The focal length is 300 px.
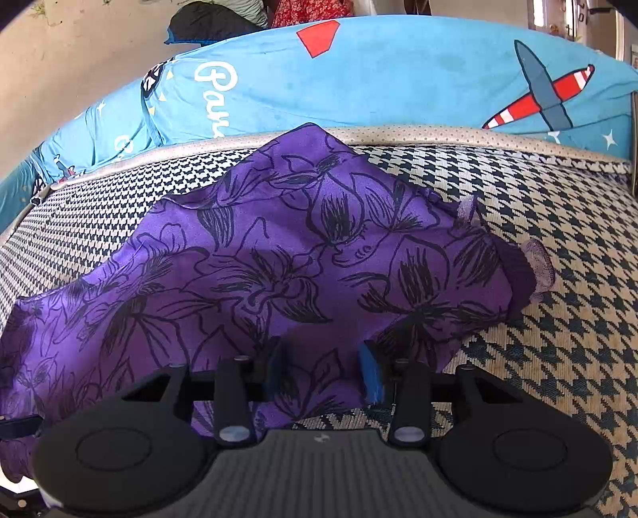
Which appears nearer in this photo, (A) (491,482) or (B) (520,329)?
(A) (491,482)

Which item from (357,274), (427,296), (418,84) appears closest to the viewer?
(427,296)

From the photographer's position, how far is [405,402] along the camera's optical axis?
69 mm

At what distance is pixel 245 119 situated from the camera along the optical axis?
40.4 cm

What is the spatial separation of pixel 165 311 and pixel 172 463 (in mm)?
149

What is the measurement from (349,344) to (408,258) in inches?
2.54

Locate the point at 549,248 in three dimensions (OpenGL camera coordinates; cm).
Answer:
(18.4, 2.3, -18.6)

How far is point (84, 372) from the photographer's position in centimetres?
17.2

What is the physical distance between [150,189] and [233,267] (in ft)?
0.983

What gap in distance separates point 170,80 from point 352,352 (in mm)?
540

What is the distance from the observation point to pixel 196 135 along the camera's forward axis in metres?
0.440

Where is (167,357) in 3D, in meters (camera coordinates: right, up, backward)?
(-0.087, -0.045, -0.148)

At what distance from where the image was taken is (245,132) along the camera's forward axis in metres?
0.415

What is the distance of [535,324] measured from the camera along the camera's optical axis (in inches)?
6.06

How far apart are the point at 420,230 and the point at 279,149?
0.138m

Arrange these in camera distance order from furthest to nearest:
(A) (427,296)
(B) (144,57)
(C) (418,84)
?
1. (B) (144,57)
2. (C) (418,84)
3. (A) (427,296)

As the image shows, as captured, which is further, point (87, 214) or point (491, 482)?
point (87, 214)

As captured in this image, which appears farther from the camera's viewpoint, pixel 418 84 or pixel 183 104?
pixel 183 104

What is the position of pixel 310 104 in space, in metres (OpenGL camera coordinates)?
(-0.014, 0.240, -0.365)

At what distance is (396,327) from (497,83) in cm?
34.3

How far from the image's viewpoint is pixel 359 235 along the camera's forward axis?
20.4 centimetres

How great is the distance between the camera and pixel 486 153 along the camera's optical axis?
11.44 inches

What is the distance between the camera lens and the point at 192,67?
37.1 centimetres
